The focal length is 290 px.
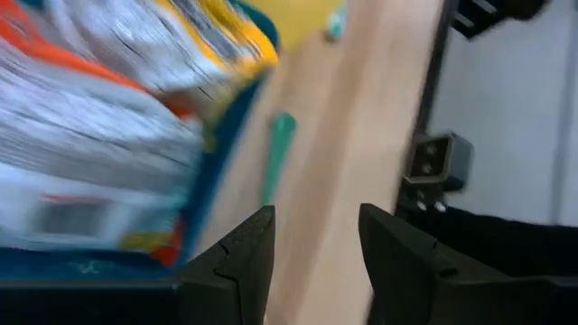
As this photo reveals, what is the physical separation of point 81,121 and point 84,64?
2.6cm

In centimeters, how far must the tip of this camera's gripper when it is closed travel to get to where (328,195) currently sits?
15.0

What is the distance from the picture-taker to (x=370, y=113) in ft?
0.93

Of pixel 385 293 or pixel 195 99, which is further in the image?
pixel 195 99

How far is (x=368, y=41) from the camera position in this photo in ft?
0.97

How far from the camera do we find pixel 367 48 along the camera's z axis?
0.29m

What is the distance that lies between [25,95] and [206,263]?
0.12 m

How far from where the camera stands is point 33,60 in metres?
0.12

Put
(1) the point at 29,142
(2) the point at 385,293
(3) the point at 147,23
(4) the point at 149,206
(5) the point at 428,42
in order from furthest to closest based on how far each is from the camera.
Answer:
(5) the point at 428,42 → (4) the point at 149,206 → (3) the point at 147,23 → (1) the point at 29,142 → (2) the point at 385,293

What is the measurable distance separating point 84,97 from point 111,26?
1.47 inches

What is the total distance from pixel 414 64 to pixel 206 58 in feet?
0.82

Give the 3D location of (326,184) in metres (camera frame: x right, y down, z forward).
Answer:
(0.031, 0.017, 0.259)

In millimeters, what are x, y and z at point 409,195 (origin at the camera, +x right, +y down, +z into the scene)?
(112, 29, 278)

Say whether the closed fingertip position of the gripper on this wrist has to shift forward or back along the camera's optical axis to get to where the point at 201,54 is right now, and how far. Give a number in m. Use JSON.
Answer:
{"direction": "forward", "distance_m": 0.032}

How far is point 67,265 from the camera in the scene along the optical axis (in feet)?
0.54

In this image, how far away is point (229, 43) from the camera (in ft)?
0.48

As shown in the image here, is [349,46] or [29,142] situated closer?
[29,142]

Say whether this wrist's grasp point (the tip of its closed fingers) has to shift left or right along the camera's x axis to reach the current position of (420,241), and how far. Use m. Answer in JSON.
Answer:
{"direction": "right", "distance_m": 0.023}

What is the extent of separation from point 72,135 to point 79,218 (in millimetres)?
38

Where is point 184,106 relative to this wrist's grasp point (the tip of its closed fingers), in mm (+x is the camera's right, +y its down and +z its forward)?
(-66, -50, 43)

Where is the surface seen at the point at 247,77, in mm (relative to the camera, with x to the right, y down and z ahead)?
(-23, -45, 151)

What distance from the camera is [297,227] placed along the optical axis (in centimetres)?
24.5

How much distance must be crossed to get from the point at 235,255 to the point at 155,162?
105 mm

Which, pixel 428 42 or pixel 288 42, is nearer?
pixel 288 42

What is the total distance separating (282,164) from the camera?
246mm

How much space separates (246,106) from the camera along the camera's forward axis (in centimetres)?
18.5

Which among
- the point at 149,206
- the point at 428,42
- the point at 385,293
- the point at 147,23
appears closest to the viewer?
the point at 385,293
